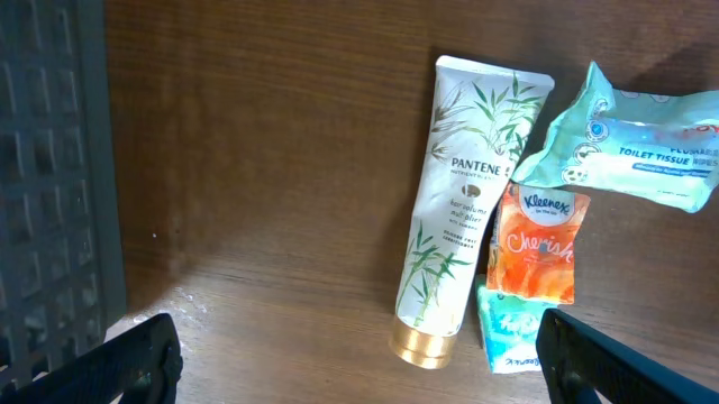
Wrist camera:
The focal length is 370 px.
If I drag the Pantene tube straight away from the thin green packet at (x=633, y=141), which way does it move in the image, left or right?

left

Scanning the image from right to left, is the thin green packet at (x=633, y=141) passed before the Pantene tube?

yes

If someone viewed this photo upside down, would the orange tissue pack look higher than the Pantene tube to them?

yes

